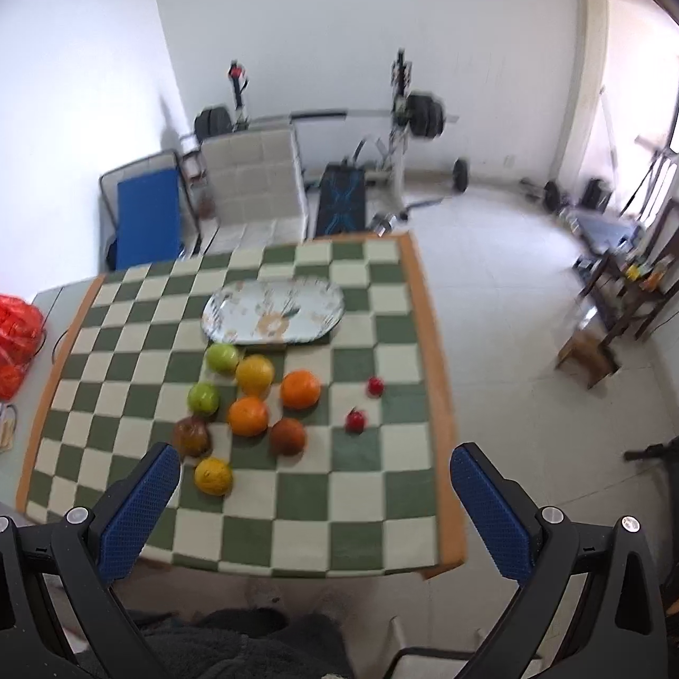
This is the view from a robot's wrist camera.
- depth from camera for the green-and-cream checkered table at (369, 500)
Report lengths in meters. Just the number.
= 0.437
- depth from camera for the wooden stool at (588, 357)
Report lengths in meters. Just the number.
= 1.094
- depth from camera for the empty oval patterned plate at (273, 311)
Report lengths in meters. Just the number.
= 0.632
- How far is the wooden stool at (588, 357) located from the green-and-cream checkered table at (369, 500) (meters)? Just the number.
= 1.367
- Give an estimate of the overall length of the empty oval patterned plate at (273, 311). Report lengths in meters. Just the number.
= 0.280
